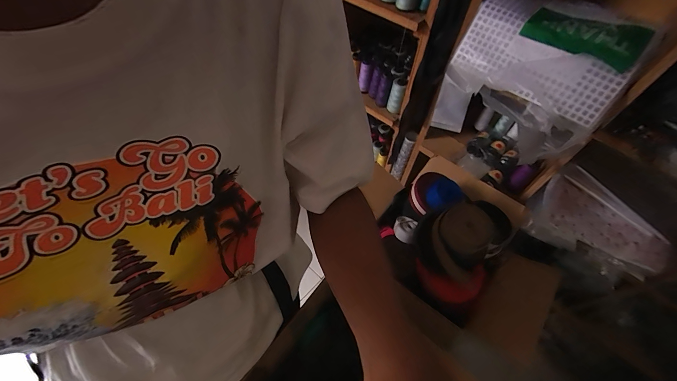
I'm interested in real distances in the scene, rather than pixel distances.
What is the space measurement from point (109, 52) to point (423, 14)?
748 millimetres

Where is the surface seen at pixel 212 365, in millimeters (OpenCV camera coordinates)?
(-151, 210, 355)

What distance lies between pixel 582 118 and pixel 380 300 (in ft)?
1.936

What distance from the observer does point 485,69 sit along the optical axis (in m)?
0.624

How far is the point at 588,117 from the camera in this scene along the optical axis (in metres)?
0.549

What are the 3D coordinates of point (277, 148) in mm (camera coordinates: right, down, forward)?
(-55, -38, 266)

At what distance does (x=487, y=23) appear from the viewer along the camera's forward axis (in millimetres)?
608

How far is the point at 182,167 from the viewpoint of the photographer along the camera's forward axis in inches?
8.27

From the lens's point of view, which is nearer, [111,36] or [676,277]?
[111,36]

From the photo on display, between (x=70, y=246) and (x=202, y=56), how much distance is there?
0.146 m

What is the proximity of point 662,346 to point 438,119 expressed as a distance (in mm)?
891

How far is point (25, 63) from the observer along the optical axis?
0.128 metres

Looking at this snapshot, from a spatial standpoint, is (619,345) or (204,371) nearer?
(204,371)

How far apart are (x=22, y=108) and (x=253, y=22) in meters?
0.134

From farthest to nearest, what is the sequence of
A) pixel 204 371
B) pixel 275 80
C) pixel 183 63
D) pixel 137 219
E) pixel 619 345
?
pixel 619 345 → pixel 204 371 → pixel 275 80 → pixel 137 219 → pixel 183 63

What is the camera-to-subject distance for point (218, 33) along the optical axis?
18.8cm

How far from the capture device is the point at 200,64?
0.608ft

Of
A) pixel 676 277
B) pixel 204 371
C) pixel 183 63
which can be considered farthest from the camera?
pixel 676 277

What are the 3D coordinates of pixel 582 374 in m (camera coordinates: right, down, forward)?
(0.837, 0.629, 1.014)

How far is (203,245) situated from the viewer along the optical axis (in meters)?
0.236

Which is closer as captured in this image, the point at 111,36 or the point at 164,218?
the point at 111,36

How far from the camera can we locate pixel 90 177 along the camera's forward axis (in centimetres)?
17.9

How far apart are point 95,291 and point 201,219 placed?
8.0cm
